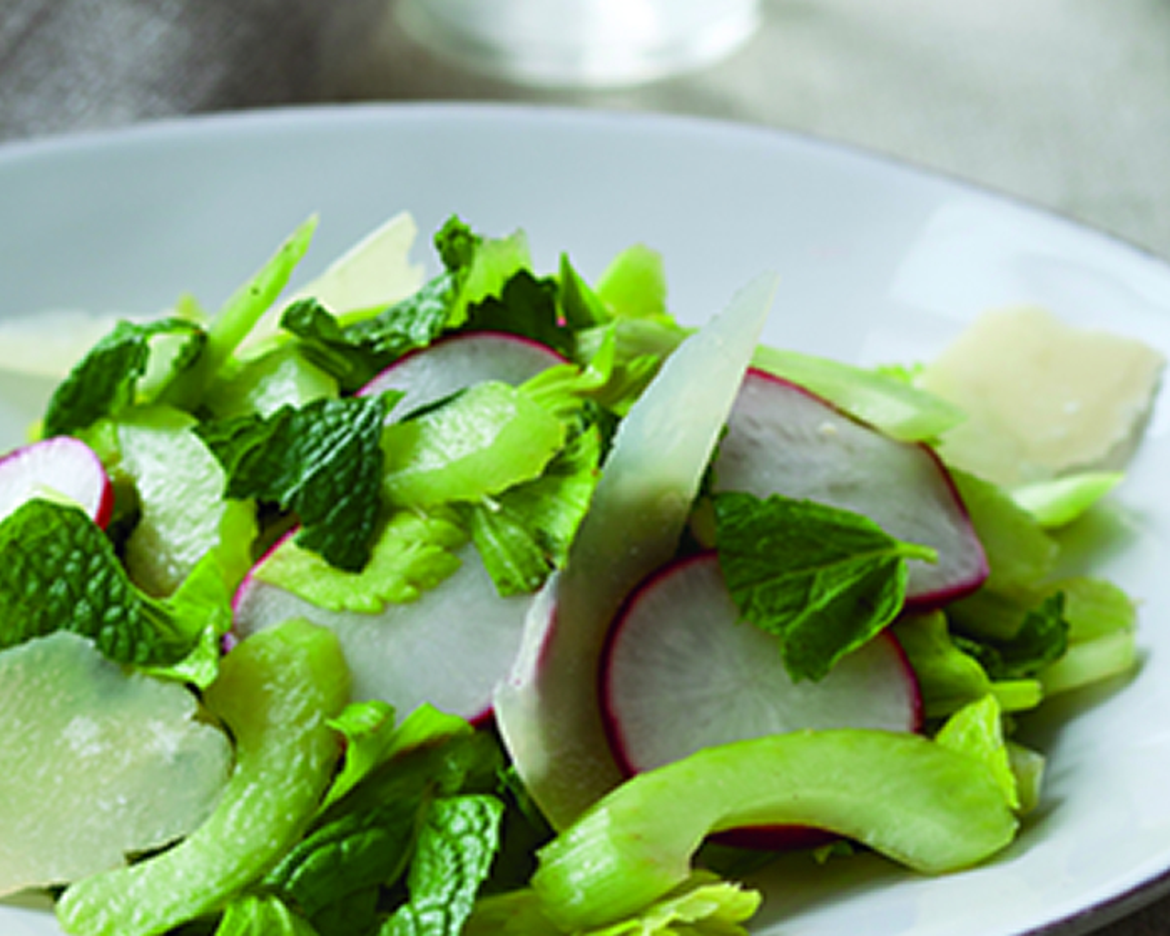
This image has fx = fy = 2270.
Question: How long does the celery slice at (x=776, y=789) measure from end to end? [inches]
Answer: 1.8

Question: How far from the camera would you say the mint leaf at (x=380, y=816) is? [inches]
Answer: 9.0

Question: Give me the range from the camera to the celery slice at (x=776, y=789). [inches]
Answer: 8.8

